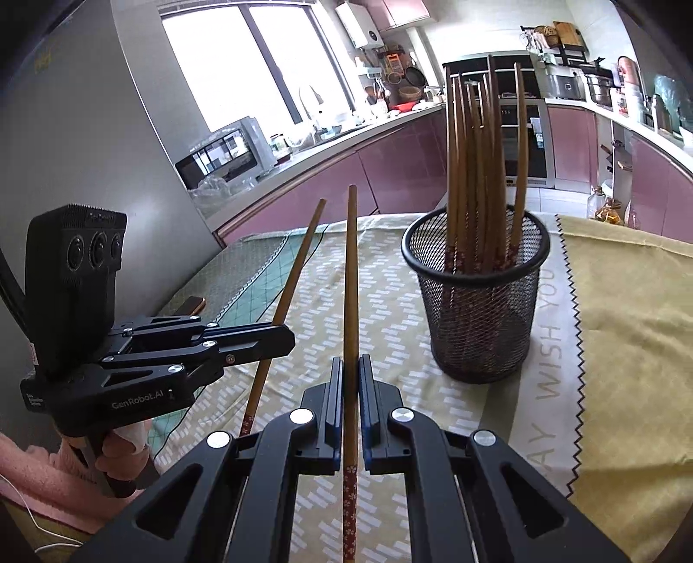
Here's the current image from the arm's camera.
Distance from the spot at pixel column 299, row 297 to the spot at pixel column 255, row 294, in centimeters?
9.0 centimeters.

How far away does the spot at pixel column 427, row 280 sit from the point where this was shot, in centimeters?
13.7 centimeters.

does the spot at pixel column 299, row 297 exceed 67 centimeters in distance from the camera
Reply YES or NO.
NO.

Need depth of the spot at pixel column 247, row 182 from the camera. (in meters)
0.678 meters.

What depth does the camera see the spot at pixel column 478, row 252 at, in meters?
0.157 meters.

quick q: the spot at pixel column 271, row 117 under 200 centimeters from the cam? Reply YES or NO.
YES.

